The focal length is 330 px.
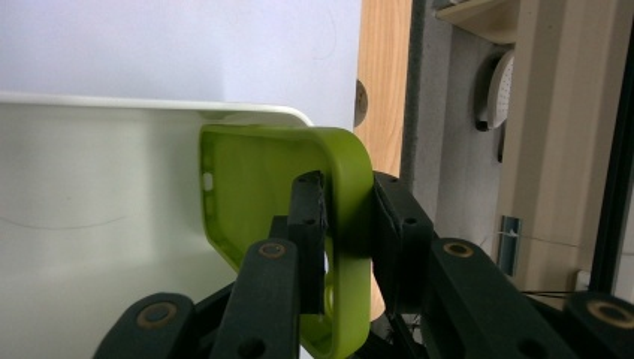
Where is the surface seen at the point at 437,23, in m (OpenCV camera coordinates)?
(0.519, -0.669, 1.387)

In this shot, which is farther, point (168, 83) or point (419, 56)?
point (419, 56)

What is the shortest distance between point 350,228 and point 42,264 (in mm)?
175

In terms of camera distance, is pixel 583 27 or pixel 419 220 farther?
pixel 583 27

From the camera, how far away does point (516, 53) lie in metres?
1.147

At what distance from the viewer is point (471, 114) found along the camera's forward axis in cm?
164.9

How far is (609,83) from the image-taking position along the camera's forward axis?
952mm

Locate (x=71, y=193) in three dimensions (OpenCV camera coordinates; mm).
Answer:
(-132, 8, 173)

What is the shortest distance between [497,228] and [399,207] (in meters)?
1.306

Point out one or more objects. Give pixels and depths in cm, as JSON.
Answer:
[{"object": "case", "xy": [247, 186], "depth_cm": 18.0}]

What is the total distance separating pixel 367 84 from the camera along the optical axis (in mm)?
330

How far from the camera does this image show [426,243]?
0.250ft

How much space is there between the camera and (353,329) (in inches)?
3.78

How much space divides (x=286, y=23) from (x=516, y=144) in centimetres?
117.1

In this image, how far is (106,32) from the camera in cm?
17.4

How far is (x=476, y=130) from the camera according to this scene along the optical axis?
169.8 centimetres

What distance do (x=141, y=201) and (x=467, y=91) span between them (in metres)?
1.699

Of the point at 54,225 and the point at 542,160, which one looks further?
the point at 542,160
